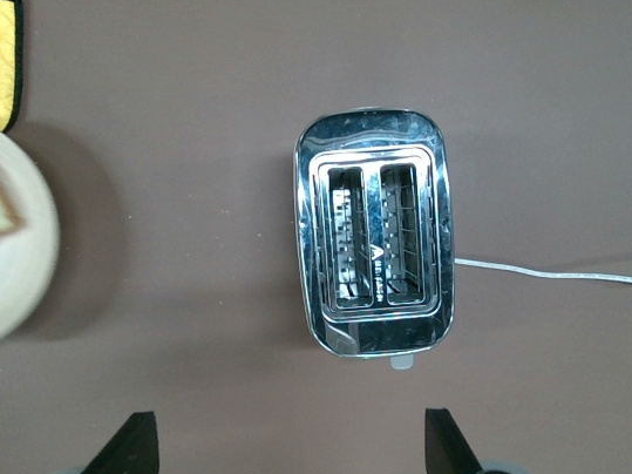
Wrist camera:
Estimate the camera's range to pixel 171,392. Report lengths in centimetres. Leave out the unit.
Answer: 64.3
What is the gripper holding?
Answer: The gripper isn't holding anything.
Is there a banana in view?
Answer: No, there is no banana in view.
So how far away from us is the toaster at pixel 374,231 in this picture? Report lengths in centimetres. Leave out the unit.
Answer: 44.8
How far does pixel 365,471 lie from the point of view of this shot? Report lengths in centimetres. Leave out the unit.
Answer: 64.5
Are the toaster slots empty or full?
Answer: The toaster slots are empty.
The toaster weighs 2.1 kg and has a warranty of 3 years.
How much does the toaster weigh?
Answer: 2.1 kg
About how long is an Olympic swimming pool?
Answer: 50 metres
